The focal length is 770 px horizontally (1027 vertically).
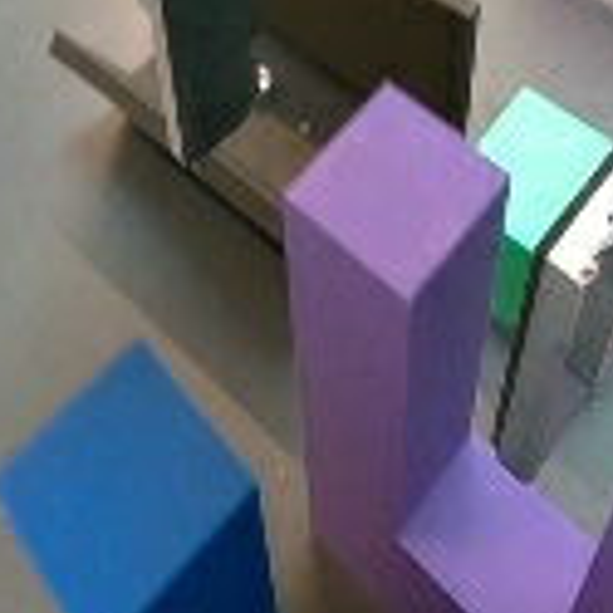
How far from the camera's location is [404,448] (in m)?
0.157

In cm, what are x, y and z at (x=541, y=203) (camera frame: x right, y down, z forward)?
(7.1, -2.3, 23.4)

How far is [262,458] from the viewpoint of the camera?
23.3 centimetres

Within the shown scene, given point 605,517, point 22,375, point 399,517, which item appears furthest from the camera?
point 22,375

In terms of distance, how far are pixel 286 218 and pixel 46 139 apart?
0.195 m

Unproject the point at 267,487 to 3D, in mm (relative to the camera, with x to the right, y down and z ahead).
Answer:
(-12, 41, 228)

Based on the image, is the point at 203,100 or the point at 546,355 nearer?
the point at 546,355

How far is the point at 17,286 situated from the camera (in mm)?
273

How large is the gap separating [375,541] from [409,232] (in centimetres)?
7.5

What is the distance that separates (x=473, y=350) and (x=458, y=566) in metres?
0.039

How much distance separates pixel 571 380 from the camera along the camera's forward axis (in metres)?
0.116

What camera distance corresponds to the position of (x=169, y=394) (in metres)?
0.122

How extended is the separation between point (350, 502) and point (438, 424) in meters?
0.034

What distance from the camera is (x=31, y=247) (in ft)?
0.925

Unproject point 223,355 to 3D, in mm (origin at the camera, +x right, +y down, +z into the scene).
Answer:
(-27, 12, 252)

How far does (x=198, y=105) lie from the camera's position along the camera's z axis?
5.88 inches

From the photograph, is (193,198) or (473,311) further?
(193,198)

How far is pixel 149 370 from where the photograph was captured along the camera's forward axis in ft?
0.409

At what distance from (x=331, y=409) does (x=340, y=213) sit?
4.3cm

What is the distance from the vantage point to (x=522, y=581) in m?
0.172

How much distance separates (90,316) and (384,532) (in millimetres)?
130

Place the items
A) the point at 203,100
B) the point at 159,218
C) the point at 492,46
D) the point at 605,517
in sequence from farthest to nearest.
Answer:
the point at 492,46 > the point at 159,218 > the point at 605,517 > the point at 203,100

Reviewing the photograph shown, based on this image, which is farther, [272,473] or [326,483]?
[272,473]
